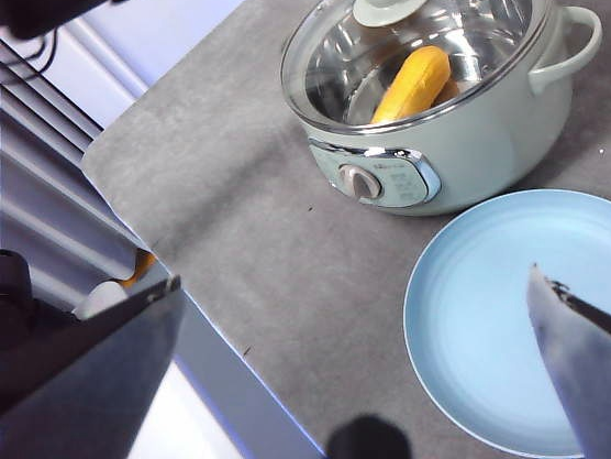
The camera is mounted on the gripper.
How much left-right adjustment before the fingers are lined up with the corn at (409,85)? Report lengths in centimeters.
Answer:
4.6 centimetres to the right
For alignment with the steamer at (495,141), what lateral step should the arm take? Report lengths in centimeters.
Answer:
10.3 centimetres to the right
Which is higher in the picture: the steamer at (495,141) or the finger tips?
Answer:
the steamer at (495,141)
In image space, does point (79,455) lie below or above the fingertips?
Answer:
below
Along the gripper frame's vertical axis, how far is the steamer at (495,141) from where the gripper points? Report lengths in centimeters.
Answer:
2.7 centimetres down
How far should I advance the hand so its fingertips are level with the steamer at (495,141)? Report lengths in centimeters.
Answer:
25.0 centimetres
